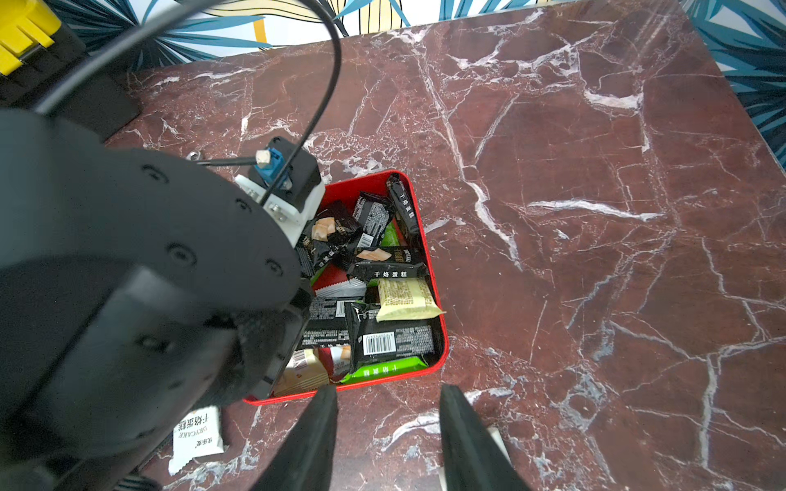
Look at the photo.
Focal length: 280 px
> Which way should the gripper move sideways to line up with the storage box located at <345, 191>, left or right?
left
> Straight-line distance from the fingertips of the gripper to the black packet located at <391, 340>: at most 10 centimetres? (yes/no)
no
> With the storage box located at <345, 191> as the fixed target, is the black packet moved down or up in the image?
up
